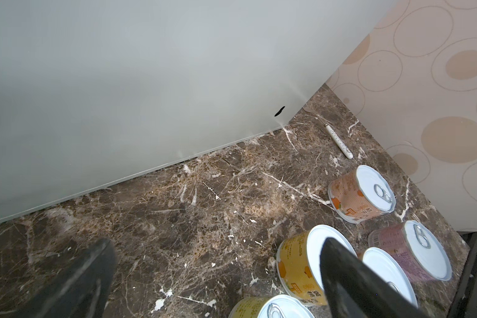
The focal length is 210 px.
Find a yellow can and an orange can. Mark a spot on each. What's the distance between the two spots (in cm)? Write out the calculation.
Yellow can: pixel (299, 249), depth ≈ 24.3 cm
Orange can: pixel (361, 195), depth ≈ 32.1 cm
Offset across the image ≈ 13.3 cm
Depth offset = 32.1 − 24.3 = 7.8 cm
Total distance = √(offset across the image² + depth offset²) = √(13.3² + 7.8²) = 15.4 cm
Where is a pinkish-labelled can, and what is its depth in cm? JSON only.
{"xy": [406, 240], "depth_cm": 30.0}
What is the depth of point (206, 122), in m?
0.25
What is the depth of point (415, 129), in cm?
53.6
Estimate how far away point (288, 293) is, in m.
0.26
